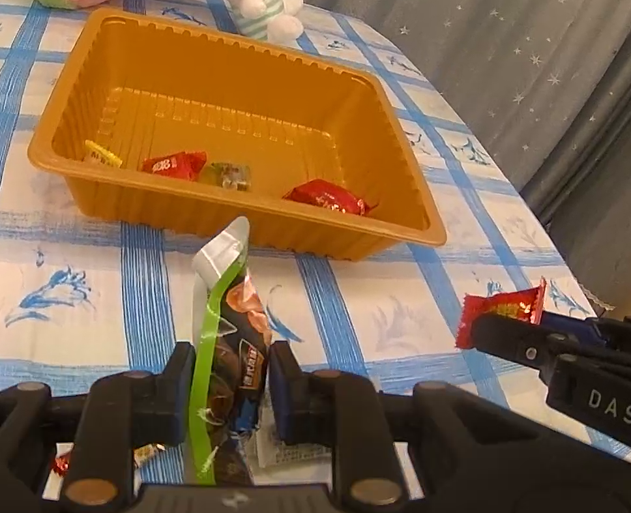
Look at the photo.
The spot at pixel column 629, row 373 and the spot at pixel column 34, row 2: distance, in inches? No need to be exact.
~25 inches.

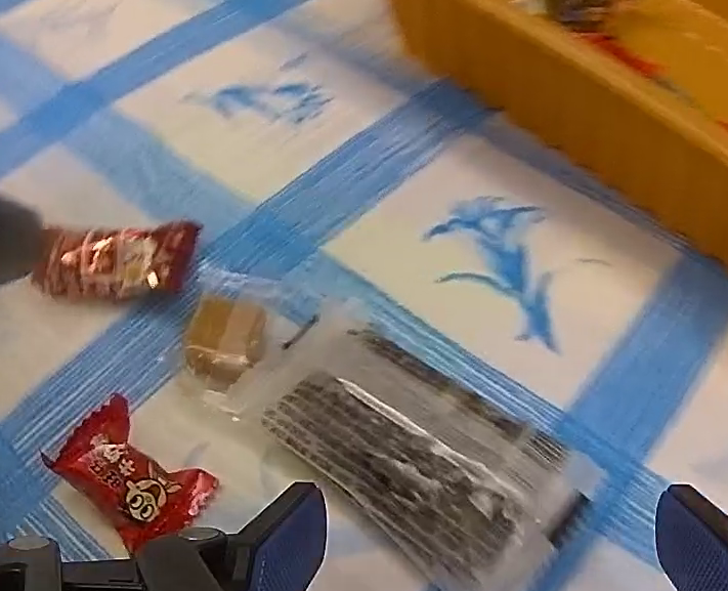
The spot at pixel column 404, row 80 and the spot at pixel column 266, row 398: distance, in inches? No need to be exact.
~7 inches.

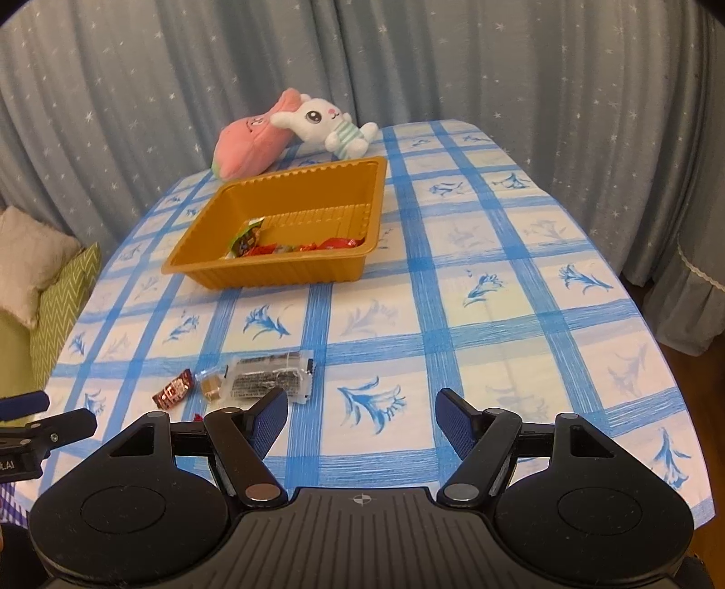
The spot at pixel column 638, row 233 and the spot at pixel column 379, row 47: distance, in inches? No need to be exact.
~46 inches.

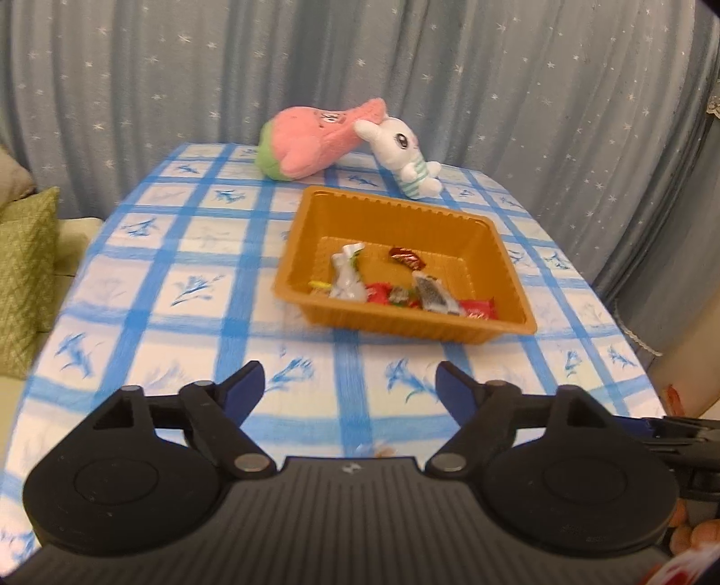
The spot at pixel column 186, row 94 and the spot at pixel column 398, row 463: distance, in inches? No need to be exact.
~34 inches.

